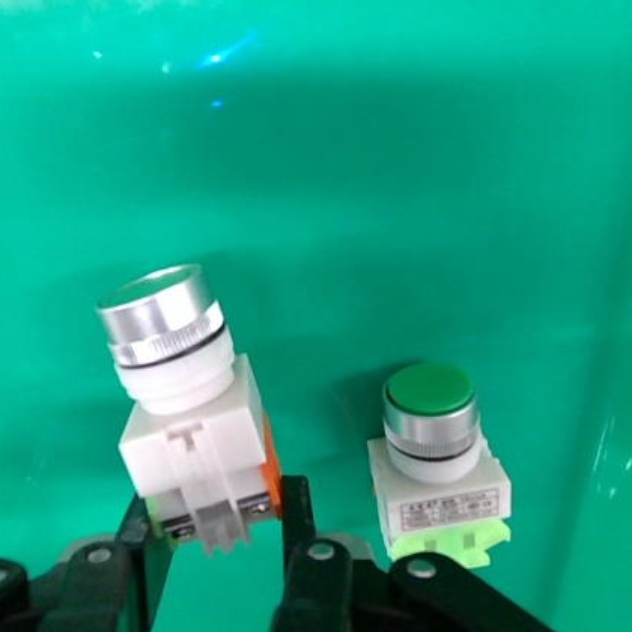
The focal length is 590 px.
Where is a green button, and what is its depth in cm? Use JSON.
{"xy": [428, 390], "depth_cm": 16.9}
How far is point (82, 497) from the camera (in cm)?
20.0
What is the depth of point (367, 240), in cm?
16.4
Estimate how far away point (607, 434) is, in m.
0.20
